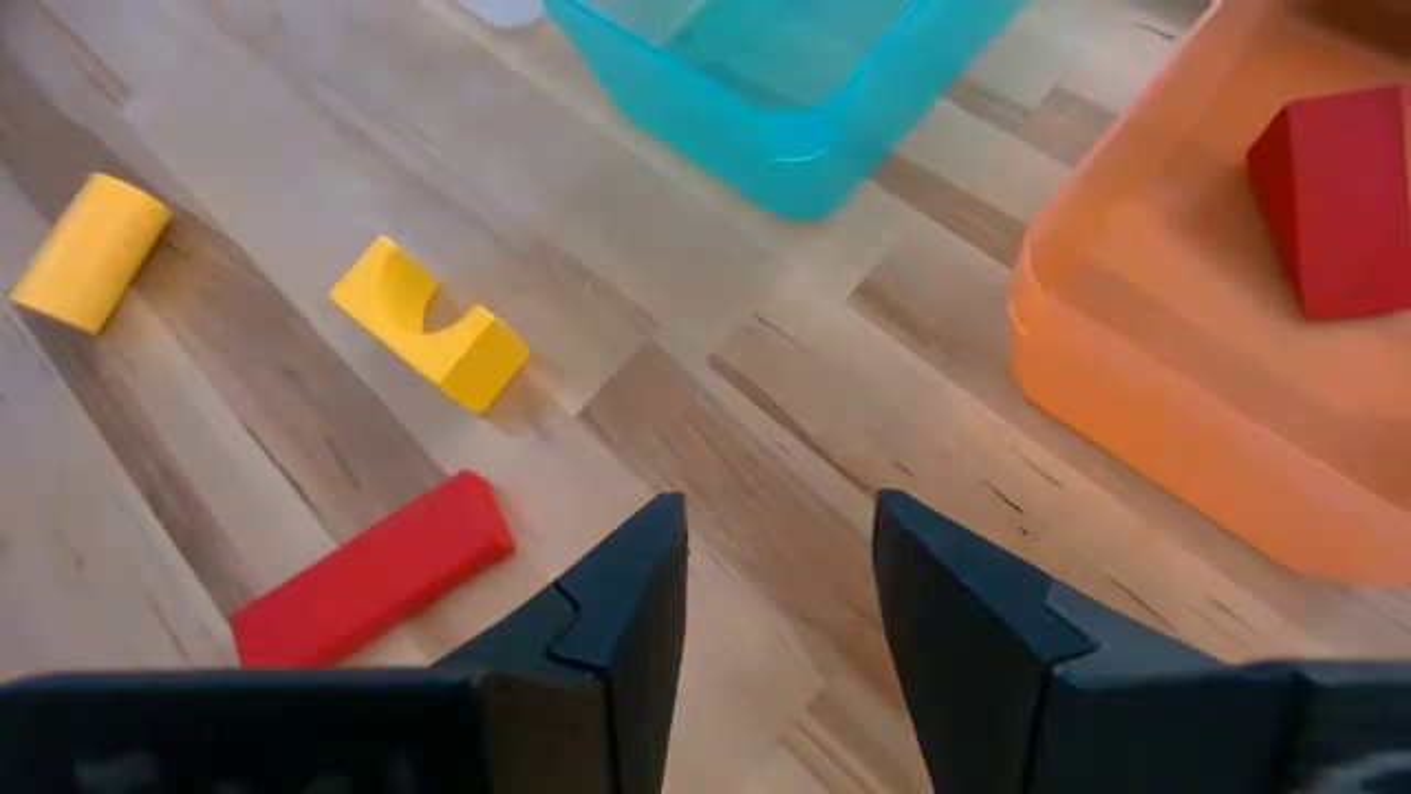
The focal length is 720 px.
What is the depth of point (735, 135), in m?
0.220
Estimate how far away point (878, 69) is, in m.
0.201
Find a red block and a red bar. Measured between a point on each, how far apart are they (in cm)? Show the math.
Red block: at (1334, 188), depth ≈ 21.1 cm
Red bar: at (378, 578), depth ≈ 22.6 cm
Offset across the image ≈ 31.5 cm
Depth offset = 22.6 - 21.1 = 1.5 cm
Total distance = √(offset across the image² + depth offset²) = √(31.5² + 1.5²) = 31.5 cm
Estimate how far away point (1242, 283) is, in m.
0.224
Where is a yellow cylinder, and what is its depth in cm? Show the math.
Pixel: (89, 250)
Opposite edges: (52, 318), (136, 186)
Apparent span = √((136 - 52)² + (318 - 186)²) = 156 px
Physical span ≈ 6.1 cm
Distance = focal length · physical span / apparent span = 720 · 6.1 / 156 = 28.2 cm
